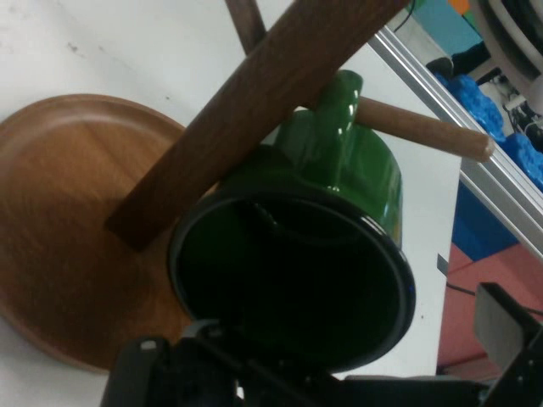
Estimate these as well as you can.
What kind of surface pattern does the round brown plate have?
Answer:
It has a natural wood grain pattern.
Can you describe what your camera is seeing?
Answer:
A green mug with a dark rim is next to a wooden mug rack and a round wooden plate on a white table, with part of a black gripper at the bottom.
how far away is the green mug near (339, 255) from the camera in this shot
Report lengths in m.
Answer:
0.246 m
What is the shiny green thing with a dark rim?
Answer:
A mug
